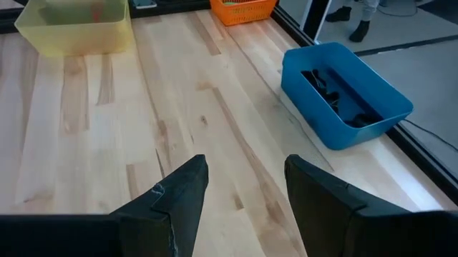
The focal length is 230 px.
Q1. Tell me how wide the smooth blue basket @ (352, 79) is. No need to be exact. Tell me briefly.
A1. I'd say 19 cm.

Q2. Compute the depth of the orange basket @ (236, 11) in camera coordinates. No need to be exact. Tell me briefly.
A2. It's 54 cm away.

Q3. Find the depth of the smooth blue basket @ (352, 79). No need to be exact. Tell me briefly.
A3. Maybe 42 cm.

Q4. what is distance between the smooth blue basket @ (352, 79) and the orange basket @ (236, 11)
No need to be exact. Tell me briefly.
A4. approx 30 cm

